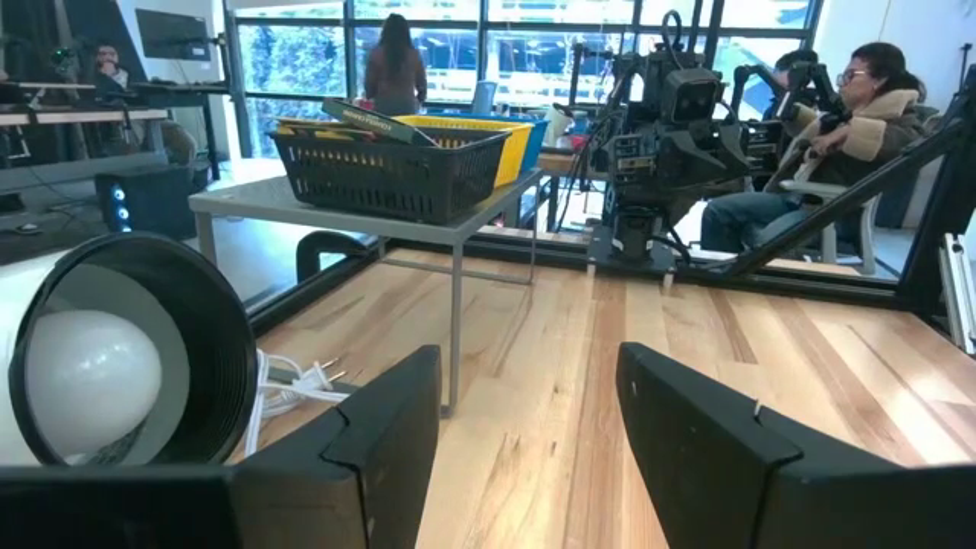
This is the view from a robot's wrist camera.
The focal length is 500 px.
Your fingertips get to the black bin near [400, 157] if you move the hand 7.1 cm left, 2.0 cm up and 23.5 cm forward.
